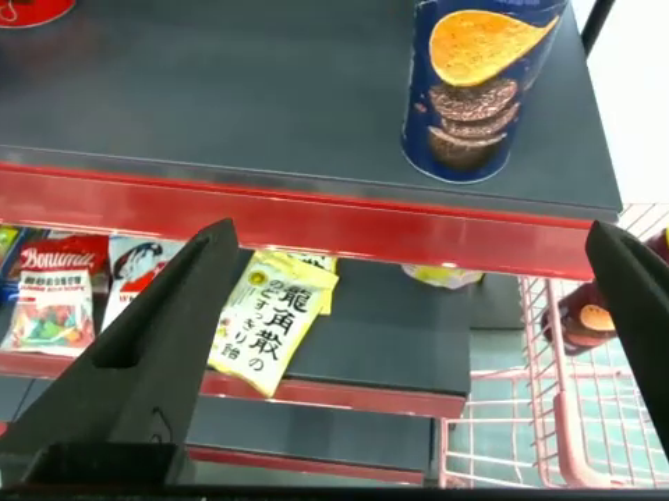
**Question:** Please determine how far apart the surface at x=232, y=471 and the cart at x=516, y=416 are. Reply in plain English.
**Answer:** Close to 65.5 cm.

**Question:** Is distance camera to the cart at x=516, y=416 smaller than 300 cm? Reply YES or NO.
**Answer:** YES

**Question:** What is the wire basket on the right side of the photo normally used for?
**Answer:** Carrying shopping items

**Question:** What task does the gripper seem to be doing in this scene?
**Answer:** Picking or stocking snacks on shelves

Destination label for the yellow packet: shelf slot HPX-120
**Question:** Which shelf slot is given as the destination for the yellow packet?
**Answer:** HPX-120

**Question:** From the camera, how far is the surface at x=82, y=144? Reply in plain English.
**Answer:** 27.7 cm from the camera.

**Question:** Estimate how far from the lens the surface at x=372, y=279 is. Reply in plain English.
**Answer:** 68.7 cm, roughly.

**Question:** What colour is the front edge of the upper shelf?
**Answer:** The front edge of the upper shelf is red.

